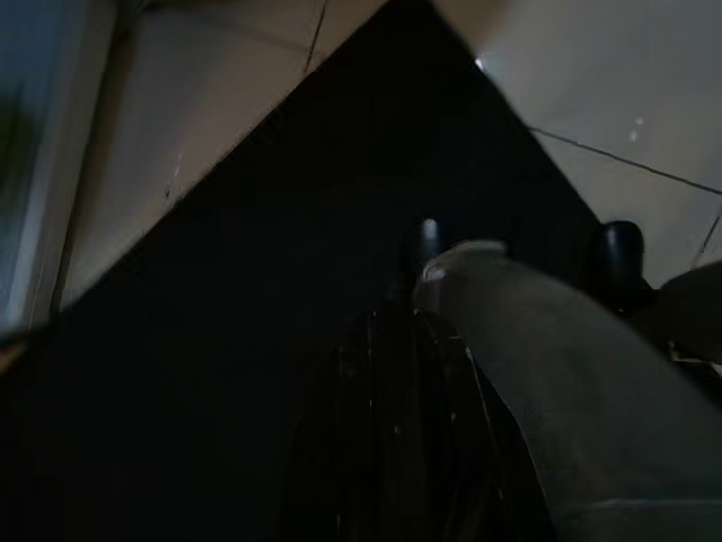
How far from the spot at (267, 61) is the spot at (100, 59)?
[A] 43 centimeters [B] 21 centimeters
B

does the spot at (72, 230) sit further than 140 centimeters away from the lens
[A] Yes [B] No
B

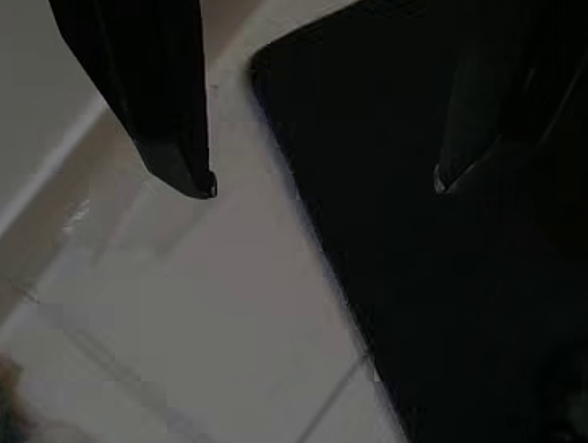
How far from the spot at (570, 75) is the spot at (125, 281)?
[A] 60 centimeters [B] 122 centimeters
A

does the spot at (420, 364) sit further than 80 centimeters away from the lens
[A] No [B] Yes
A

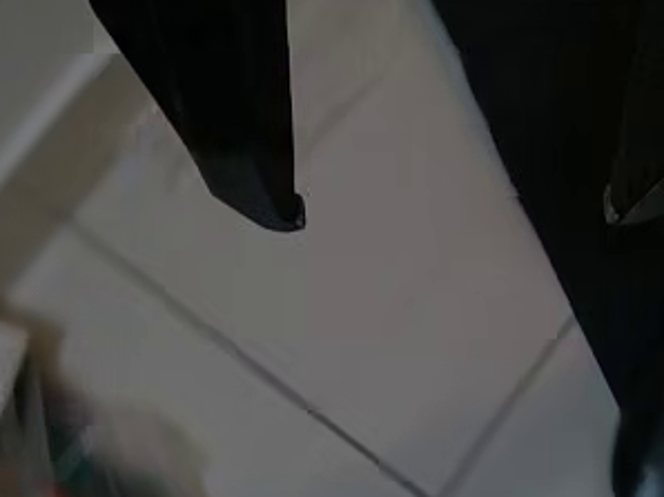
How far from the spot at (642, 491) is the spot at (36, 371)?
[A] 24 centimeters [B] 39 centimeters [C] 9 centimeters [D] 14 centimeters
B

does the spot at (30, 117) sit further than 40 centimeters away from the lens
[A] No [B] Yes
B

